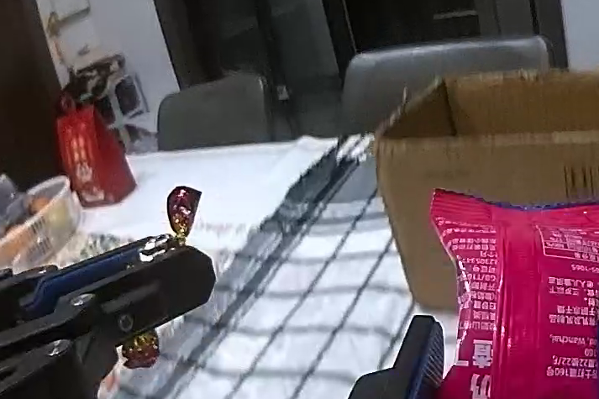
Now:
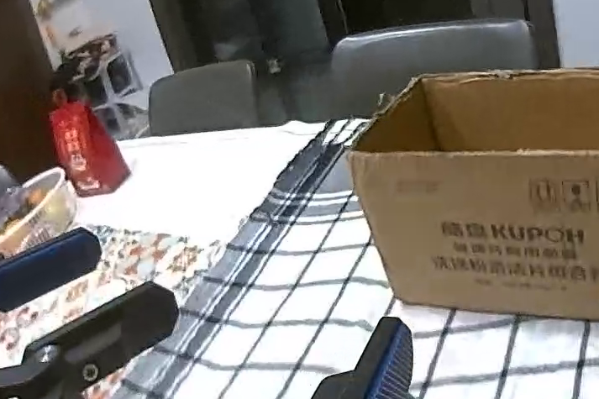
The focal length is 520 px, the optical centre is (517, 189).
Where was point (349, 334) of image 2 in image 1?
[364, 340]
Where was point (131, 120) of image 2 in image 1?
[137, 142]
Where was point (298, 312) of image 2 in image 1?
[310, 318]
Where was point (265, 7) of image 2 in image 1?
[275, 33]
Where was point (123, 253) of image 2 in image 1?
hidden
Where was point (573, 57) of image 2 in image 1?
hidden
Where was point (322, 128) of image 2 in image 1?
[335, 143]
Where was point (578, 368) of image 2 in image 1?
out of view
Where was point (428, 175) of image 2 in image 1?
[458, 165]
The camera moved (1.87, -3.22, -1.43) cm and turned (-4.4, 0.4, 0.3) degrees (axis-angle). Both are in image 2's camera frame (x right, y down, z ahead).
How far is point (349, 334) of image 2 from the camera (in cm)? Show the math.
Match in image 1: (364, 340)
Lens distortion: too large to triangulate
Depth by eye ≈ 41.7 cm
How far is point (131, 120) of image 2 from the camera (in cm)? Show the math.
Match in image 1: (137, 142)
Lens distortion: too large to triangulate
Depth by eye ≈ 175.7 cm
